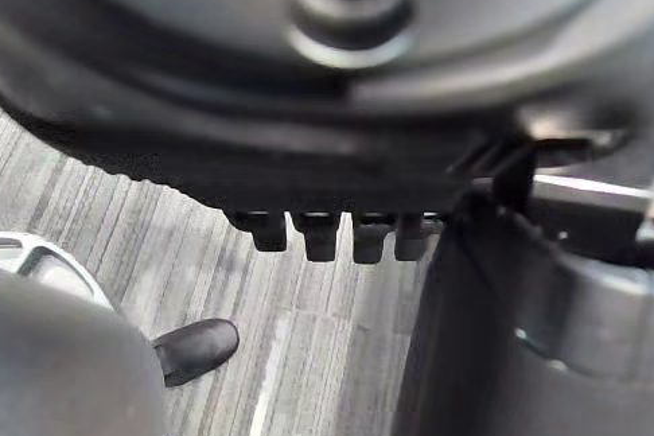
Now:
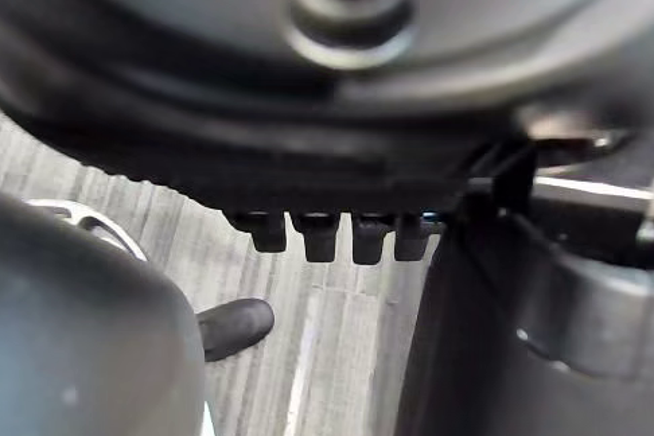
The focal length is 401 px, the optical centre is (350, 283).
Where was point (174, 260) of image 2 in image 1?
[137, 278]
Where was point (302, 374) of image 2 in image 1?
[265, 400]
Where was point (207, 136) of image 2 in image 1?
on the gripper
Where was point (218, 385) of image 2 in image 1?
[175, 410]
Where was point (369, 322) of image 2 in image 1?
[338, 347]
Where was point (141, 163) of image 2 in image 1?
on the gripper
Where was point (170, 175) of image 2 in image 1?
on the gripper
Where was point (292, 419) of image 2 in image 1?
out of view
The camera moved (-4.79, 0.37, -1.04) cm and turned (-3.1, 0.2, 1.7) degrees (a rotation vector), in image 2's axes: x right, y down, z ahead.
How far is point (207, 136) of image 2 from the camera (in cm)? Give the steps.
Same point in image 1: it moves with the camera, so can't triangulate
Depth ≈ 5.3 cm
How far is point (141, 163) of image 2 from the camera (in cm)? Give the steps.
Same point in image 1: it moves with the camera, so can't triangulate
Depth ≈ 6.0 cm
